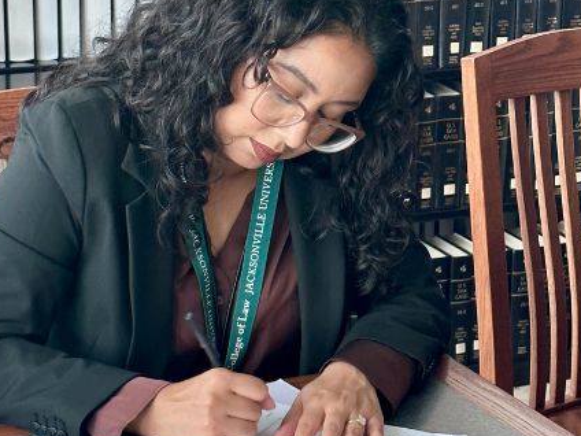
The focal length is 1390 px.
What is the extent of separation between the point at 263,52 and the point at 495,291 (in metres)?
0.48

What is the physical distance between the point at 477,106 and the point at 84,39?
3.65ft

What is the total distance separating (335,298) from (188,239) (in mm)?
200

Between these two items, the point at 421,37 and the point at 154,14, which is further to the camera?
the point at 421,37

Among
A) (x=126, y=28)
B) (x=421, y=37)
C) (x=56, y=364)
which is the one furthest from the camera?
(x=421, y=37)

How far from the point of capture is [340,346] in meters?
1.63

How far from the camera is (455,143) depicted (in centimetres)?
290

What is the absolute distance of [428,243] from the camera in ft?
9.92

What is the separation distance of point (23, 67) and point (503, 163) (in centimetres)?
104

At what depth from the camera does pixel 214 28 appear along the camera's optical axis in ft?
5.09

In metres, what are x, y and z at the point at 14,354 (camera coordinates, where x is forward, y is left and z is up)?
(1.43, 0.29, -0.14)

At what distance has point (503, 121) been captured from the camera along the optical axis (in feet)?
9.59

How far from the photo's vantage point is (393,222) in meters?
1.73

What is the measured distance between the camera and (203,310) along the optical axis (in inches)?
63.4

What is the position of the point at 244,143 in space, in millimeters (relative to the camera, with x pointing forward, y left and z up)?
(1567, 52, 84)

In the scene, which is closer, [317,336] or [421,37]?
[317,336]

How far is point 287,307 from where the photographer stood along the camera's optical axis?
1.68 meters

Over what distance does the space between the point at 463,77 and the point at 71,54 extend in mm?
1094

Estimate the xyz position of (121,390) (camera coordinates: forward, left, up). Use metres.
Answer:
(1.38, 0.17, -0.17)

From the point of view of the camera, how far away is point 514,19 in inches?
112

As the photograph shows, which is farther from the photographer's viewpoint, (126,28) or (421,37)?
(421,37)

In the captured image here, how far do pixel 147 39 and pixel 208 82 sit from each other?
0.14m

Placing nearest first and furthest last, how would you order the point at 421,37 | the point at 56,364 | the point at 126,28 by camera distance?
1. the point at 56,364
2. the point at 126,28
3. the point at 421,37
